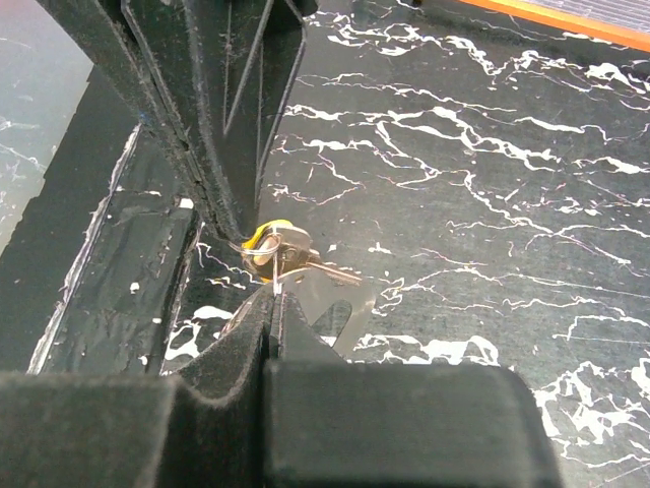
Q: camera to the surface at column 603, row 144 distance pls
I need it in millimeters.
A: 411mm.
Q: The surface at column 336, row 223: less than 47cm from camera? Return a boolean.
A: True
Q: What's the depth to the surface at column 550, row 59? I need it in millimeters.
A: Roughly 462mm from the viewpoint.
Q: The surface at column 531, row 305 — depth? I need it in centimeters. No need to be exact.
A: Estimated at 32cm.
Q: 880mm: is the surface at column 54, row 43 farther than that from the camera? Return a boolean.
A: False
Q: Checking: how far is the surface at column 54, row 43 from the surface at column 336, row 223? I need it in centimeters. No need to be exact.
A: Looks like 32cm.
